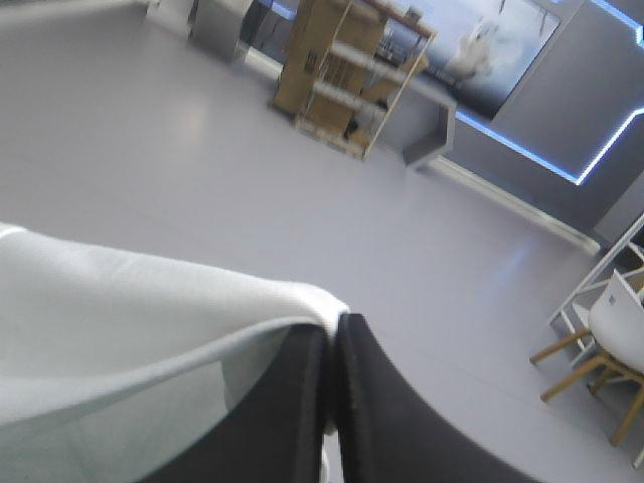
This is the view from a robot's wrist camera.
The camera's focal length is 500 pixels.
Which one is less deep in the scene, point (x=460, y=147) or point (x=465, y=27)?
point (x=465, y=27)
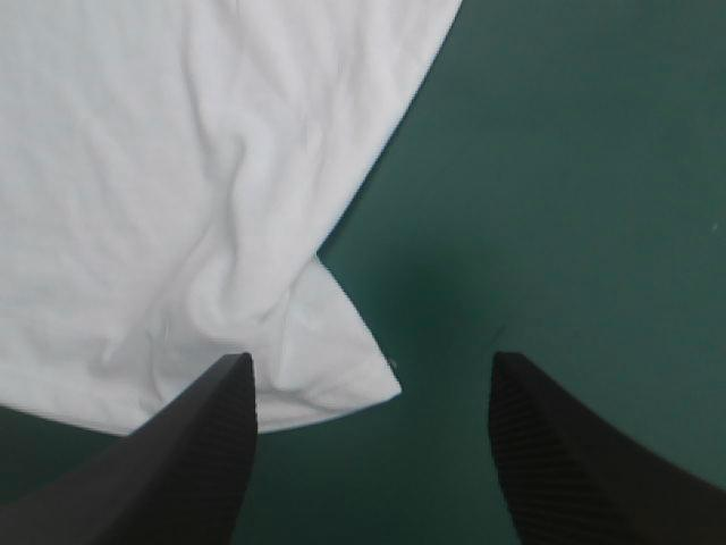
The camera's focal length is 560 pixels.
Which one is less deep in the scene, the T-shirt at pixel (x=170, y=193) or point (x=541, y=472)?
point (x=541, y=472)
